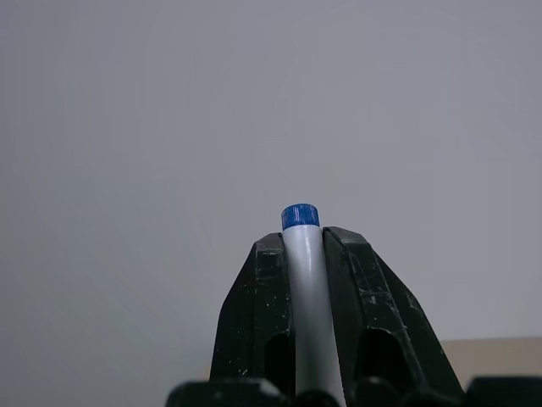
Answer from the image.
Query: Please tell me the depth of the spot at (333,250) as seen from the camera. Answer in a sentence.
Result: The camera is 8.8 centimetres from the spot at (333,250).
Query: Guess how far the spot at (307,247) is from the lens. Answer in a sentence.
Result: It's 9.4 centimetres away.
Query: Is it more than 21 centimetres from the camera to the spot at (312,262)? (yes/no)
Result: no
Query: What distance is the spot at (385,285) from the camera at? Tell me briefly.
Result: About 6.8 centimetres from the camera.
